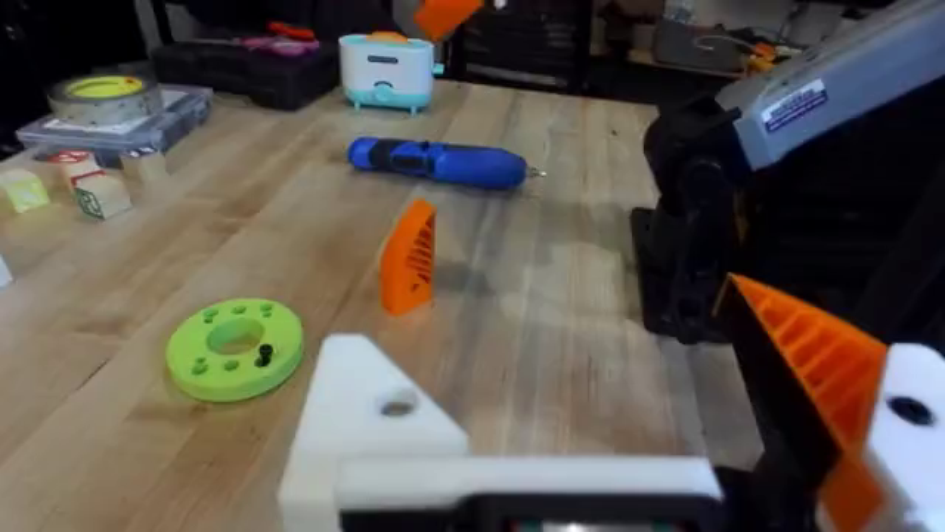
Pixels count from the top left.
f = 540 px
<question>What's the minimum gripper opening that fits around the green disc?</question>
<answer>88 mm</answer>
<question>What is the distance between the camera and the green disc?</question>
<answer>385 mm</answer>
